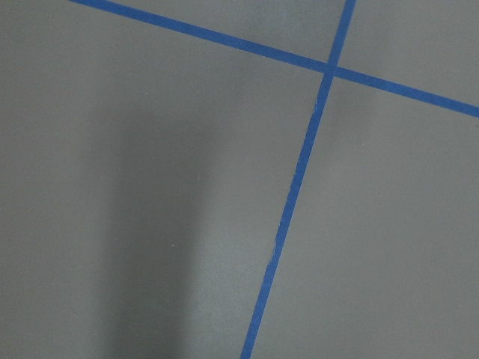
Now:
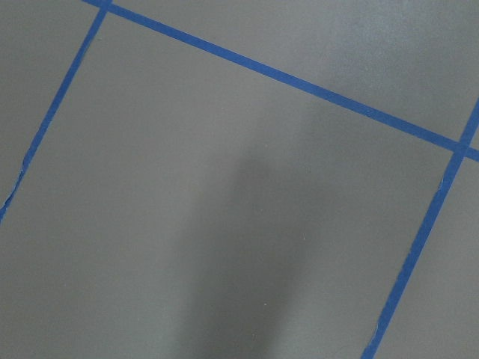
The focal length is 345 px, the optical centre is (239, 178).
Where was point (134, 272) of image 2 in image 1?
[38, 241]
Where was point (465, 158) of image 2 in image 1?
[334, 77]
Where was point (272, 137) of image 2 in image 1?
[150, 84]
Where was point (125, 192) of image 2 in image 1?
[10, 164]
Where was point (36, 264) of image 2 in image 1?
out of view
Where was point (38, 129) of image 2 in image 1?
out of view
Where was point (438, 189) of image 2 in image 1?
[314, 111]
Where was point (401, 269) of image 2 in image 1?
[290, 190]
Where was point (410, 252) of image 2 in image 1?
[295, 173]
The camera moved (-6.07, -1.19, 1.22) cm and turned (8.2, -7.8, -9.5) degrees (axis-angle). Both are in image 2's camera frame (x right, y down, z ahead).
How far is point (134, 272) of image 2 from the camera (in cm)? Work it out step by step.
In image 1: (38, 241)
Lens distortion: small
With the camera's turn undone = (38, 241) rotated by (-8.2, 7.8, 9.5) degrees = (81, 258)
Shift in x = 81 - 134 = -53 px
Pixels from centre = 81 - 239 = -158 px
Depth = (focal length * move right - pixels from centre * move ahead) / shift = (345 * (-6.07) - (-158) * 1.22) / (-53) = (-2094.15 - (-192.76)) / (-53) = -1901.39 / (-53) = 35.9 cm
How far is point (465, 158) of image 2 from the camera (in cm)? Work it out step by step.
In image 1: (334, 77)
Lens distortion: small
With the camera's turn undone = (334, 77) rotated by (-8.2, 7.8, 9.5) degrees = (395, 146)
Shift in x = 395 - 465 = -70 px
Pixels from centre = 395 - 239 = 156 px
Depth = (focal length * move right - pixels from centre * move ahead) / shift = (345 * (-6.07) - 156 * 1.22) / (-70) = (-2094.15 - 190.32) / (-70) = -2284.47 / (-70) = 32.6 cm
